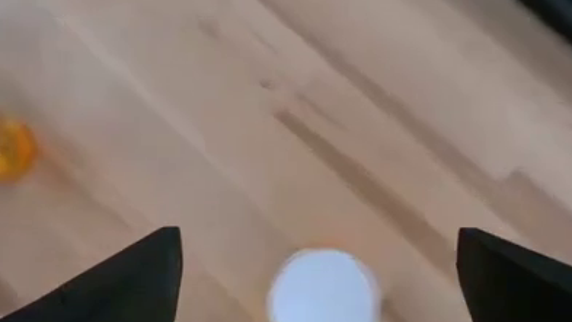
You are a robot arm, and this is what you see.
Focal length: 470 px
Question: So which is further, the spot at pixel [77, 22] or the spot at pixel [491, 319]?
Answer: Looks like the spot at pixel [77, 22].

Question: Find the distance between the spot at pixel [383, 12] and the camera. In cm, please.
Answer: Approximately 26.8 cm.

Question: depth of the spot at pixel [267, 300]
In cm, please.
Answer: 26.3 cm, roughly.

